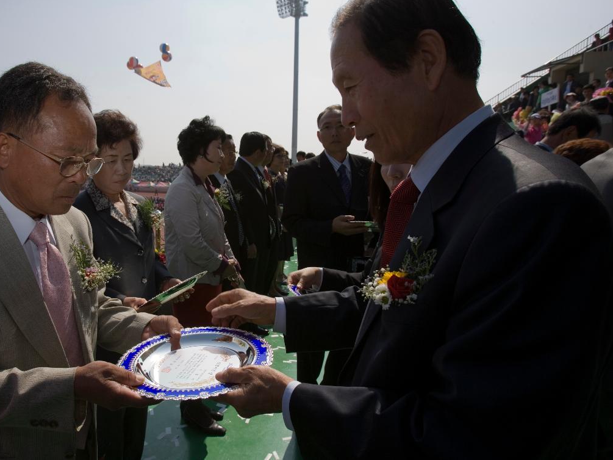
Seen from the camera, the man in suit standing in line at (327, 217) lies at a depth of 2.5 metres.
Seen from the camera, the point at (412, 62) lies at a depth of 1.0 metres.
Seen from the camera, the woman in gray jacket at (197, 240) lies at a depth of 2.5 metres.
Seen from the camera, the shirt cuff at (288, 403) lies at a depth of 1.0 metres.
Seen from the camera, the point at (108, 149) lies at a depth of 1.8 metres.
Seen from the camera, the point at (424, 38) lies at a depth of 1.0 metres.
